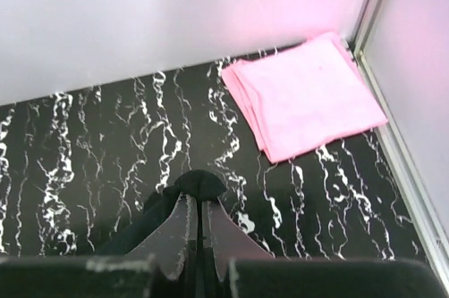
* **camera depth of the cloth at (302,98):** 65.2cm
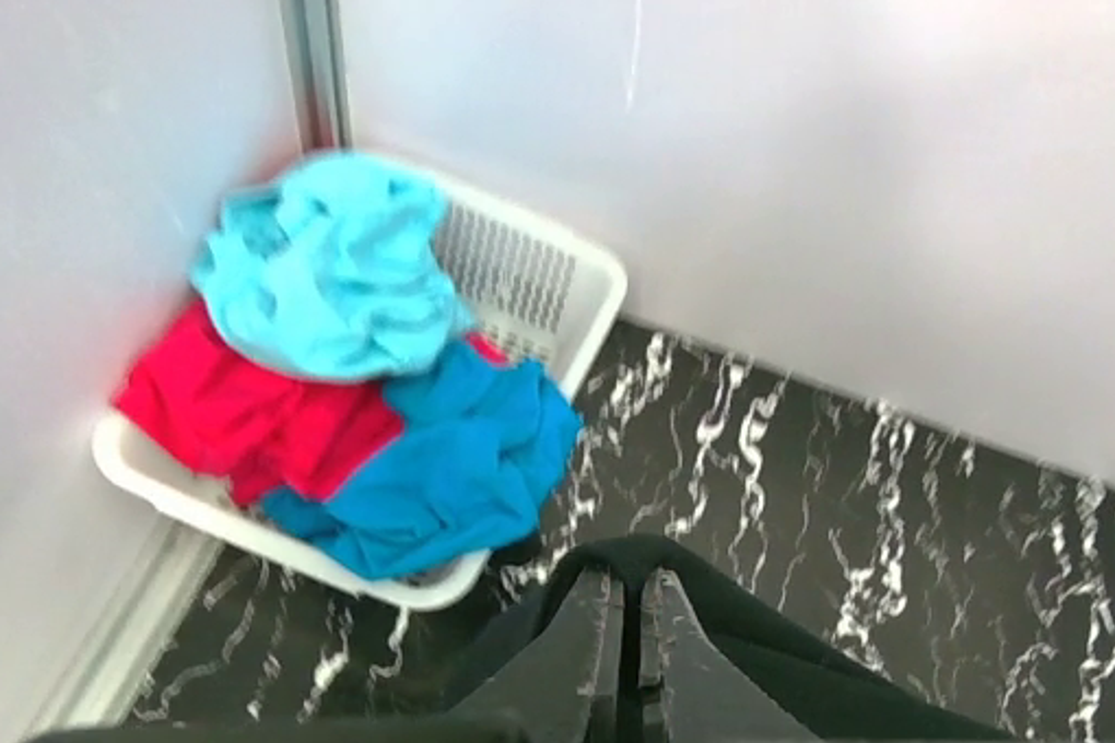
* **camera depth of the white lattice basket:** 74.3cm
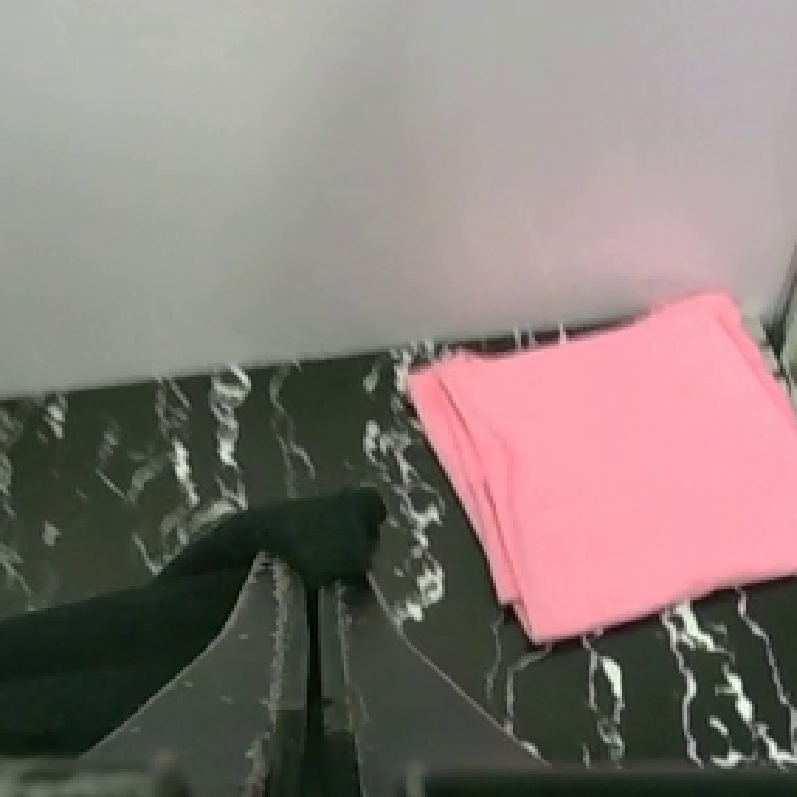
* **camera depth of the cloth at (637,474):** 72.3cm
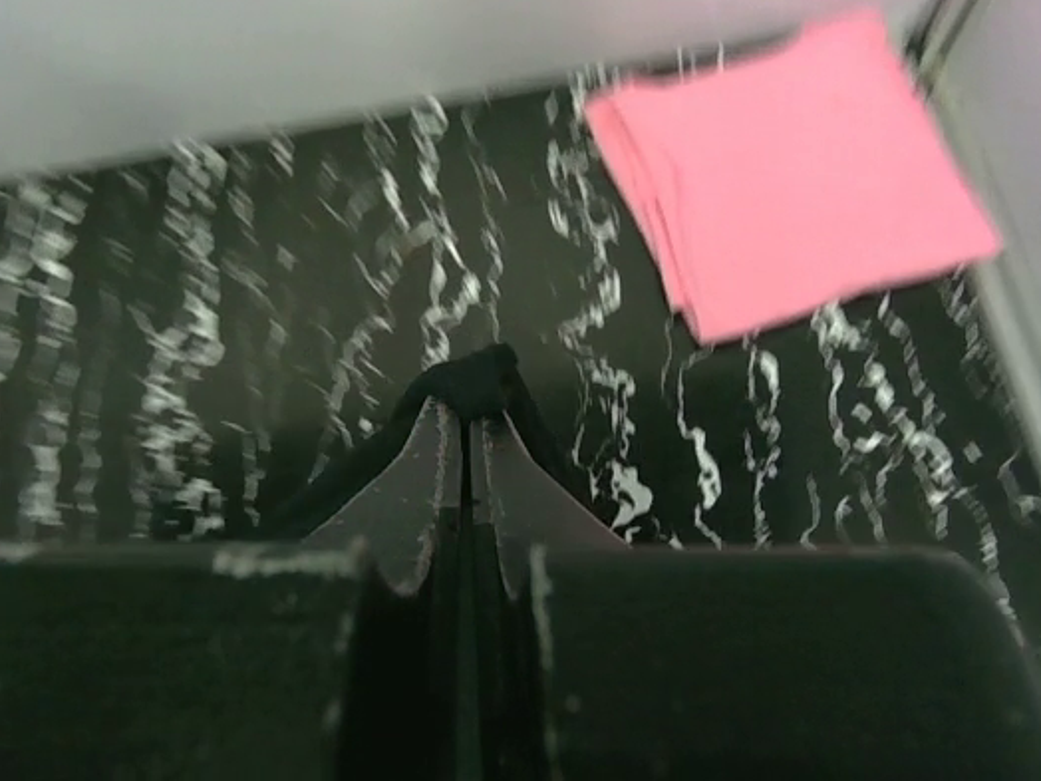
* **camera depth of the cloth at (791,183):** 57.7cm
